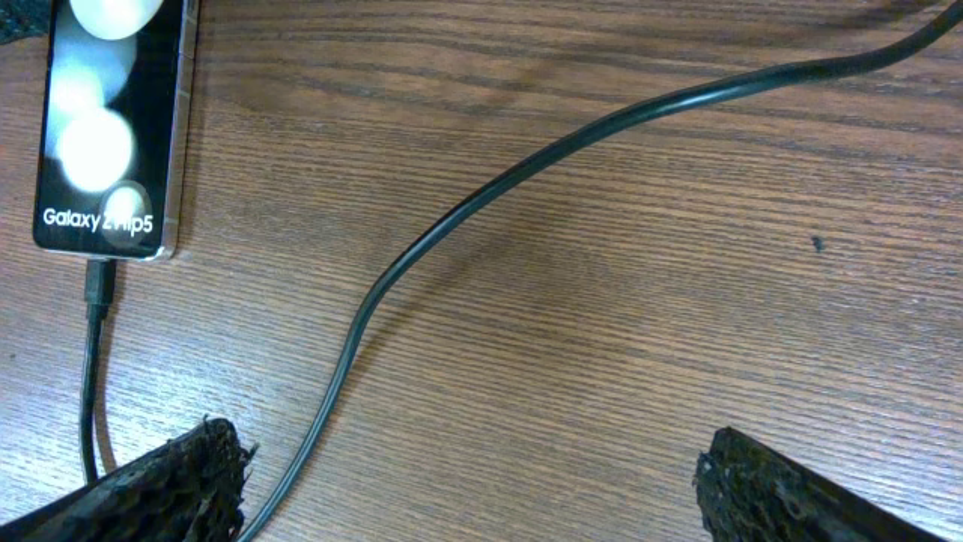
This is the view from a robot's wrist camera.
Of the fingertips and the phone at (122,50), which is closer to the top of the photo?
The phone at (122,50).
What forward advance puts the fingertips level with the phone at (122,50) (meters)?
0.144 meters.
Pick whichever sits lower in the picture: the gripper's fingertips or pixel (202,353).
The gripper's fingertips.
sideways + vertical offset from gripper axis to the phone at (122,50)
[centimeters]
14.6 centimeters to the left; 7.0 centimeters up.
